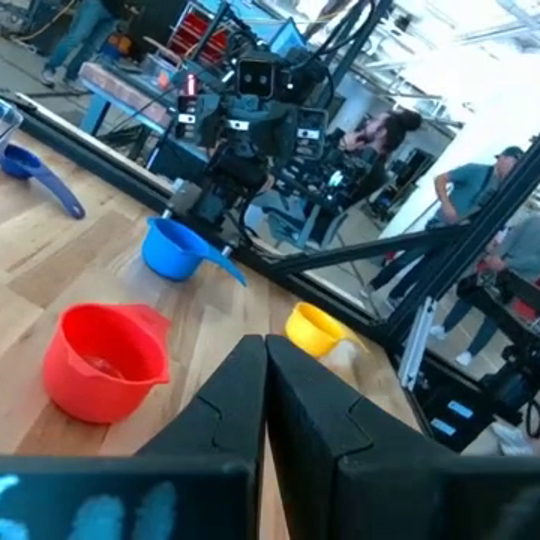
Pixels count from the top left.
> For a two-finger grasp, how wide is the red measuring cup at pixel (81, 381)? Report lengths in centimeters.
8.2 cm
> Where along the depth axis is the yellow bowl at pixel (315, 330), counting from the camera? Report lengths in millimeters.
602 mm
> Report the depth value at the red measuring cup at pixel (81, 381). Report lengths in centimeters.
29.7 cm
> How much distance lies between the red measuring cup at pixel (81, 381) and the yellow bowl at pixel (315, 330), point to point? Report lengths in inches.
14.4 in
